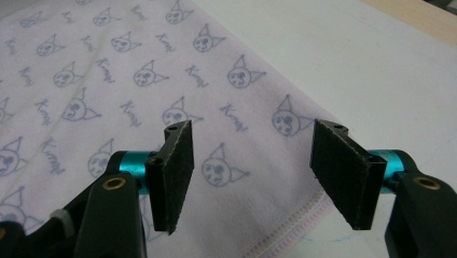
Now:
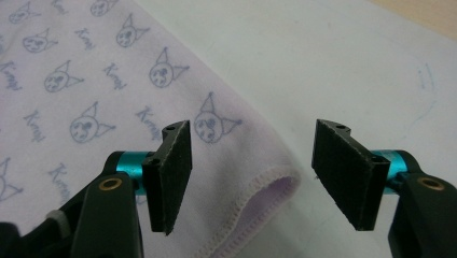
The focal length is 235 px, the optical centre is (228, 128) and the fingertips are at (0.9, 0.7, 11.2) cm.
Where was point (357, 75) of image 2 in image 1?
[404, 89]
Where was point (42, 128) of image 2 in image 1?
[137, 116]
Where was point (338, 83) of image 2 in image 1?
[389, 94]
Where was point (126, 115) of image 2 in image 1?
[211, 109]
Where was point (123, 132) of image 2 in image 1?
[210, 123]
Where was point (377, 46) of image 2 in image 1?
[421, 65]
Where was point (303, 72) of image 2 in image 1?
[359, 83]
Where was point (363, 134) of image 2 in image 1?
[412, 138]
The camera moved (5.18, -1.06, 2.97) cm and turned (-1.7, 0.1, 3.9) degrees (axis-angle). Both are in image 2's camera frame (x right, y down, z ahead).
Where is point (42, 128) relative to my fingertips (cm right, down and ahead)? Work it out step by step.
Match in image 1: (137, 116)
Lens distortion: small
Without the rotation = (137, 116) rotated by (1.7, -0.1, -3.9) degrees = (136, 115)
Parallax in x = 136 − 42 = 94 px
Pixels from centre = 136 − 228 = -92 px
Depth = (focal length × move right − pixels from centre × move ahead) / parallax = (235 × 5.18 − (-92) × 2.97) / 94 = (1217.3 − (-273.24)) / 94 = 1490.54 / 94 = 15.9 cm
Right of the camera = (x − centre x) × depth / focal length = (42 − 228) × 15.9 / 235 = -12.6 cm
Down from the camera = (y − centre y) × depth / focal length = (128 − 128) × 15.9 / 235 = 0.0 cm
Offset = (right, down, depth) − fingertips = (-12.6, 0.0, 15.9) − (0.9, 0.7, 11.2) = (-13.5, -0.7, 4.7) cm
Is that point where the fingertips would close? no
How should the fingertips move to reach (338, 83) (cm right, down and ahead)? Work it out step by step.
Match in image 1: (389, 94)
Lens distortion: small
Without the rotation = (389, 94) rotated by (1.7, -0.1, -3.9) degrees = (386, 76)
Parallax in x = 386 − 338 = 48 px
Pixels from centre = 386 − 228 = 158 px
Depth = (focal length × move right − pixels from centre × move ahead) / parallax = (235 × 5.18 − 158 × 2.97) / 48 = (1217.3 − 469.26) / 48 = 748.04 / 48 = 15.6 cm
Right of the camera = (x − centre x) × depth / focal length = (338 − 228) × 15.6 / 235 = 7.3 cm
Down from the camera = (y − centre y) × depth / focal length = (83 − 128) × 15.6 / 235 = -3.0 cm
Offset = (right, down, depth) − fingertips = (7.3, -3.0, 15.6) − (0.9, 0.7, 11.2) = (6.4, -3.7, 4.4) cm
Is that point where the fingertips would close? no
